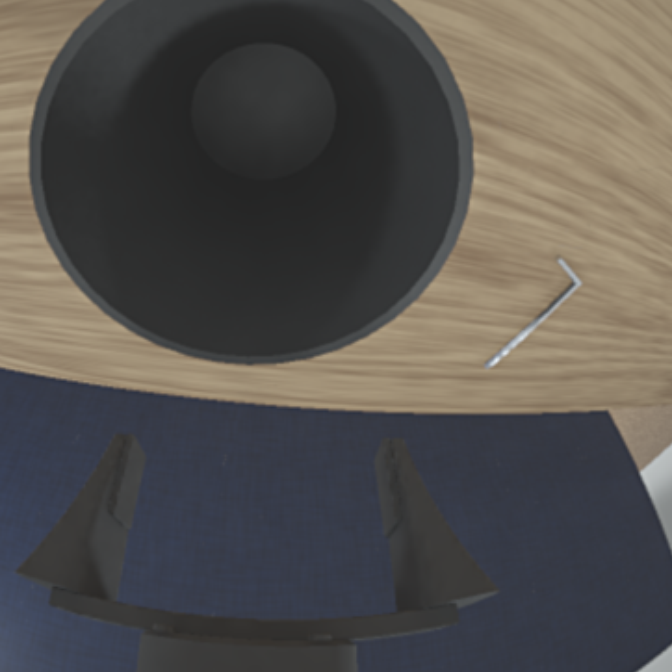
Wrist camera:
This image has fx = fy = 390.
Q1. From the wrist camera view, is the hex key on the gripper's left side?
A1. no

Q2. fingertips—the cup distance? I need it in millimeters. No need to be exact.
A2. Around 108 mm, I'd say.

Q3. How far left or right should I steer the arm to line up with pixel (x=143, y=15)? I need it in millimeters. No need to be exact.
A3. 16 mm to the left, roughly.

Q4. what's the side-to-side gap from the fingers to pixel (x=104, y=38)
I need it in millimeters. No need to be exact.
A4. 22 mm to the left, more or less.

